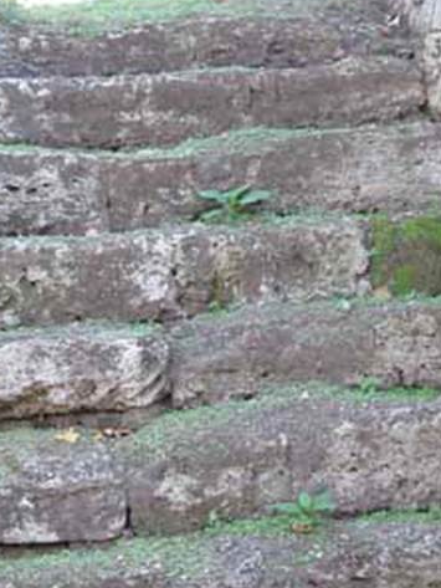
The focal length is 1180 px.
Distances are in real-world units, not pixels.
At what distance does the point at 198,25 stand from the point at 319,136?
1102mm

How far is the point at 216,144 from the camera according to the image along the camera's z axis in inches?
173

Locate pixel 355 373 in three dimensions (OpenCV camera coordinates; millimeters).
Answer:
(423, 248, 3686)

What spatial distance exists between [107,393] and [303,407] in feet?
1.94

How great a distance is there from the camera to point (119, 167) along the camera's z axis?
423cm

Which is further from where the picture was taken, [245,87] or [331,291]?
[245,87]

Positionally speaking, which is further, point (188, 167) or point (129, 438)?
point (188, 167)

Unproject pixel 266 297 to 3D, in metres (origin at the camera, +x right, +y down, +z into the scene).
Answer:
(0.15, 0.01, 3.94)

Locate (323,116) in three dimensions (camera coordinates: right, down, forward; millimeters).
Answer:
(405, -692, 4724)

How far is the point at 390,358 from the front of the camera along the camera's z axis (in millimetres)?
3707

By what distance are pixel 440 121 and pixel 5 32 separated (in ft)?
6.05

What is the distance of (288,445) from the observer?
3348mm

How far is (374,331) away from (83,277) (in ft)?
3.13

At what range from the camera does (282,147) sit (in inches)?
172

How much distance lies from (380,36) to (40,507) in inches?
114

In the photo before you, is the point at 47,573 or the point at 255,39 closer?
the point at 47,573

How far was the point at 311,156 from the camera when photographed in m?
4.35

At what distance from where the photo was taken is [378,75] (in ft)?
15.8

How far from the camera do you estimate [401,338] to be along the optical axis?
372 cm

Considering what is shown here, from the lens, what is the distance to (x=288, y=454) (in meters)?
3.34

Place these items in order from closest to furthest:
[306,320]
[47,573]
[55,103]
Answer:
[47,573] → [306,320] → [55,103]

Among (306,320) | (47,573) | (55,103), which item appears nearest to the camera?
(47,573)

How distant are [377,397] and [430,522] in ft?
1.56
